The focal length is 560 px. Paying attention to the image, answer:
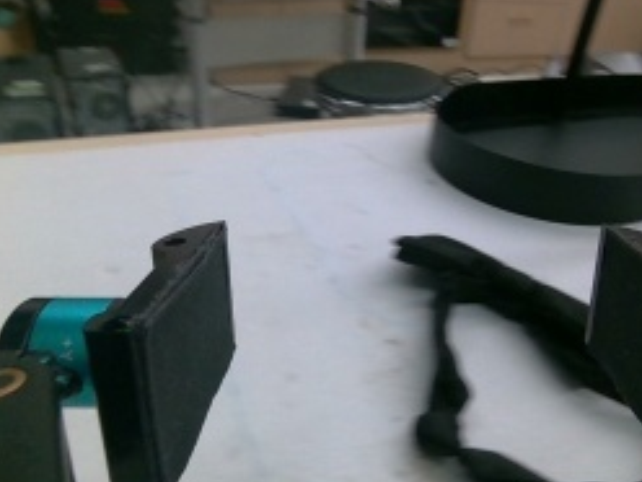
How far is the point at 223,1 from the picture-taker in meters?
2.387

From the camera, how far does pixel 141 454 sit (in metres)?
0.074

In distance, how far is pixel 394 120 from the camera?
0.441 meters

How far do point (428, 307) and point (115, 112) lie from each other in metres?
1.399

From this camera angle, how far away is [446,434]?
6.23 inches

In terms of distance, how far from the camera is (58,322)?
0.078 metres

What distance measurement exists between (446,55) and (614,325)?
3.017 meters

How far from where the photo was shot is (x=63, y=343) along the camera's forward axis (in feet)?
0.253

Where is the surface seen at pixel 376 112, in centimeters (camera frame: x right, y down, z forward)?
(11.8, -26.8, 116.6)

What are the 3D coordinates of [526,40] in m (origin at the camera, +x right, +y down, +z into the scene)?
(1.092, -1.064, 2.886)

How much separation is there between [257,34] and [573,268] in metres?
1.727

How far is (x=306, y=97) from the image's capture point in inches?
84.30

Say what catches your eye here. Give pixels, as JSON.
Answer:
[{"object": "bow tie", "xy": [508, 353]}]

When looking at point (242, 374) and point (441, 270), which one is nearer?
point (242, 374)

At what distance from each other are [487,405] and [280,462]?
69 mm

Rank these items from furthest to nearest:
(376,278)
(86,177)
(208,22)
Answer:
(208,22) > (86,177) > (376,278)

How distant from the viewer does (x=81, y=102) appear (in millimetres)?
1395

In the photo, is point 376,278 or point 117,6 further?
point 117,6
